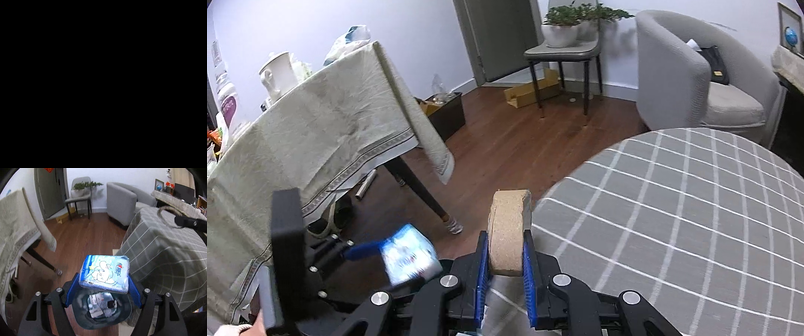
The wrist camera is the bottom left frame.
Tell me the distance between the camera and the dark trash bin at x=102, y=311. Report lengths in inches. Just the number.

15.7

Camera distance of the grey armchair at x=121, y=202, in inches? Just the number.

31.5

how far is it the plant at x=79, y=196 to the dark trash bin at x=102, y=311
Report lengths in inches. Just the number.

57.0

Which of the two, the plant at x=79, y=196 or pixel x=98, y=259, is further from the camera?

plant at x=79, y=196

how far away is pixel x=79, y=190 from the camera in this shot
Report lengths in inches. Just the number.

34.8

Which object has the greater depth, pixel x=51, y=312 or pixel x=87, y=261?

pixel x=51, y=312

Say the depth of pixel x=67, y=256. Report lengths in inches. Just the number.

30.4

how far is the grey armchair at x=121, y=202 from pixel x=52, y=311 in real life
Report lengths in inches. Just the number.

51.5

